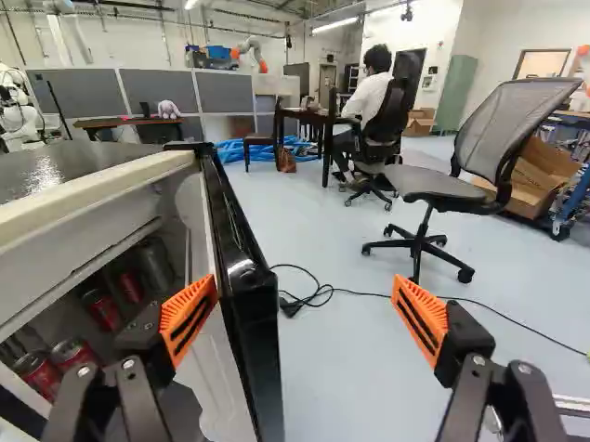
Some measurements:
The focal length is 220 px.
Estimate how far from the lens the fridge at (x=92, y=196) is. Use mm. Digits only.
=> 301
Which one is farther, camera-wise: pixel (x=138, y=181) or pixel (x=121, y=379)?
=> pixel (x=138, y=181)
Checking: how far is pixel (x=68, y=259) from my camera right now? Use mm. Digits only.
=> 347
